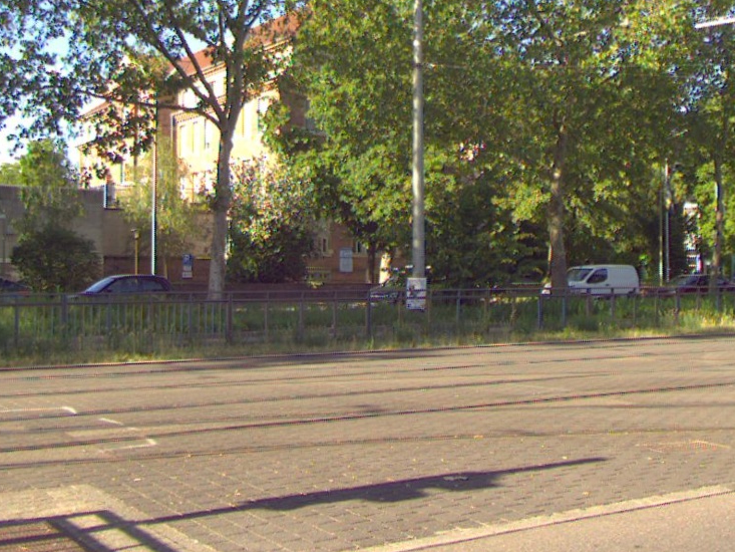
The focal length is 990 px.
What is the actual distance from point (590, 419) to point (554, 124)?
28.6 metres

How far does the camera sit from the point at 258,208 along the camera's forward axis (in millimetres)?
48148

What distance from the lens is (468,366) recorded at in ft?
41.6

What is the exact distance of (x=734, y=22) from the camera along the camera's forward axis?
36.5 metres

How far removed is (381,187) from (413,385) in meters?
40.3

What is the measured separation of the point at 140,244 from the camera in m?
72.5

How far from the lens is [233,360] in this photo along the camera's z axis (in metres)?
13.2

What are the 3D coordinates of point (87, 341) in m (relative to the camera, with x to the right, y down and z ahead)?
(-4.26, 0.95, 14.71)

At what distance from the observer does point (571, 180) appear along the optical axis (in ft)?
175

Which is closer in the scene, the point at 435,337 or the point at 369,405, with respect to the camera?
the point at 369,405

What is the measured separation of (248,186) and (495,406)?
1548 inches

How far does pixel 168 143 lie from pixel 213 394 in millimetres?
61554

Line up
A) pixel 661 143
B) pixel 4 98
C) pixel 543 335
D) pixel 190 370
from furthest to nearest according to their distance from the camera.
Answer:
pixel 661 143 > pixel 4 98 > pixel 543 335 > pixel 190 370

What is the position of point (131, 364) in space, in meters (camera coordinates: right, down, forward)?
(-3.08, 1.11, 12.68)

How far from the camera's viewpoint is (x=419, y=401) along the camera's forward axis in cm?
954

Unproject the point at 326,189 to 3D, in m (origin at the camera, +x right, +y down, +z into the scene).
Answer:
(-2.34, -4.59, 54.08)

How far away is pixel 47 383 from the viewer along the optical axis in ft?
34.8

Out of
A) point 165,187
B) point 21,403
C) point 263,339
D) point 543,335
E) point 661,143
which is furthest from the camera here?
point 165,187

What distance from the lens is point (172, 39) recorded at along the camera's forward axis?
1130 inches

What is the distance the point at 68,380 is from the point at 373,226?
48.0 meters

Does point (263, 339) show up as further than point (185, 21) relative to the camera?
No

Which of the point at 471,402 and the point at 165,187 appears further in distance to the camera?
the point at 165,187

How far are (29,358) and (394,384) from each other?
517cm
